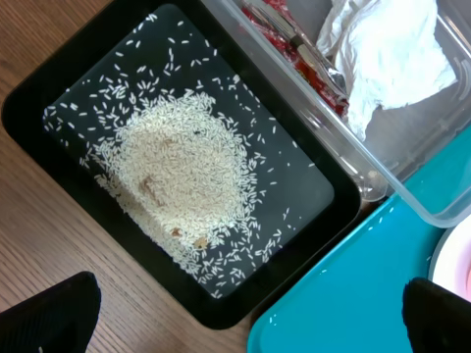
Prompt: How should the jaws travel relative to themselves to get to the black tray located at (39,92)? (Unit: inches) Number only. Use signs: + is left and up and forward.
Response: (7.2, 0.7, 8.1)

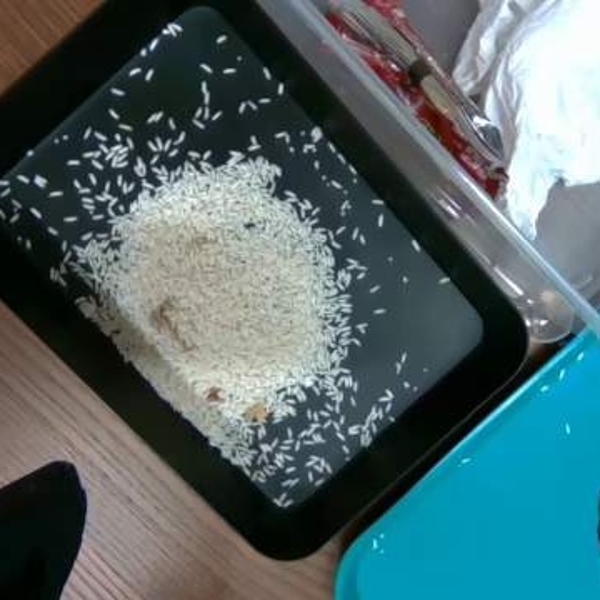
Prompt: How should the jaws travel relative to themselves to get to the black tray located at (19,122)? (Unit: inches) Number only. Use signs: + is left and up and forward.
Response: (6.5, 1.3, 8.3)

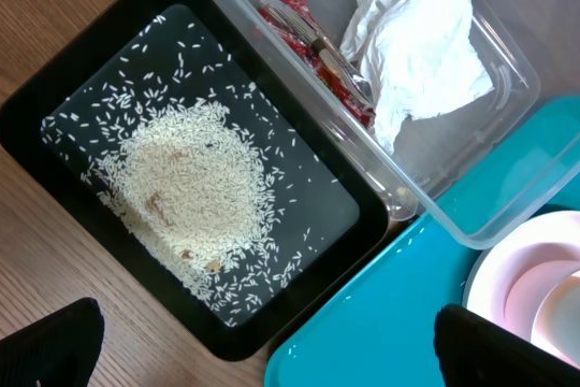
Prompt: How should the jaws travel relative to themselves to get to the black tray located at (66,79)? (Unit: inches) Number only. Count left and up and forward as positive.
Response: (6.5, 1.3, 8.6)

